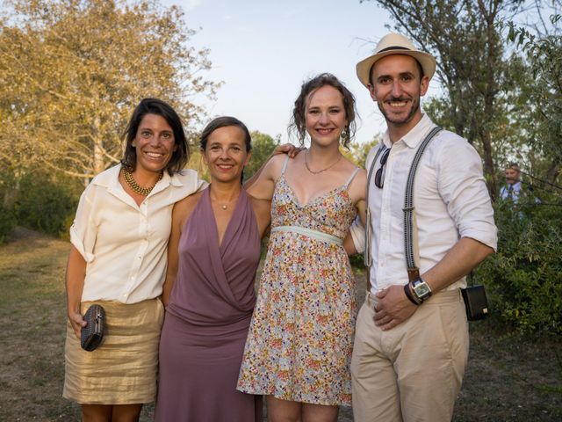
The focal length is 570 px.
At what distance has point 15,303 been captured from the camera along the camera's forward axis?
881 centimetres

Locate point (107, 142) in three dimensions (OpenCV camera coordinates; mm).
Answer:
(-5039, -1977, 16672)

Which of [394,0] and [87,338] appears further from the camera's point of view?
[394,0]

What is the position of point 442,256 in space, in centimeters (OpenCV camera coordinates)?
(69, 19, 246)

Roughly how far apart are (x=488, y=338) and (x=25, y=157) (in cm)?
1266

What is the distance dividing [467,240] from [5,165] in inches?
655

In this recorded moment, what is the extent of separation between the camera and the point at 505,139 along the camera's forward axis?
25.1ft

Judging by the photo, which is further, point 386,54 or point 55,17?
point 55,17

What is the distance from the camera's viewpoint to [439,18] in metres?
7.43

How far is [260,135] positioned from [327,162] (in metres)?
17.1

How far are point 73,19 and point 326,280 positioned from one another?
13797mm

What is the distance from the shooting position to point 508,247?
6000 millimetres

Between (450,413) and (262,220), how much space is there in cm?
147

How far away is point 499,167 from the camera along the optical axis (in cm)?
644

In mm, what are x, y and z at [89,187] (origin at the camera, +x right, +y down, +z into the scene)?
(-1065, -129, 3186)

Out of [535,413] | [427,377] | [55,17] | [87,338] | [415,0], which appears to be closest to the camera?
[427,377]

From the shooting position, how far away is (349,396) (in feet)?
9.46

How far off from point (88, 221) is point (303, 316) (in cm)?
127

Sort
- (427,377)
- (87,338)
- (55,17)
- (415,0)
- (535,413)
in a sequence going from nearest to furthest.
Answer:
(427,377)
(87,338)
(535,413)
(415,0)
(55,17)

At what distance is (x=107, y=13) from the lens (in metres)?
14.6

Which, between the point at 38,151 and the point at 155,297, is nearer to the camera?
the point at 155,297

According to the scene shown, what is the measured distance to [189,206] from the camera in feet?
10.9

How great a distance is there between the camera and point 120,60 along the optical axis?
14.3 metres
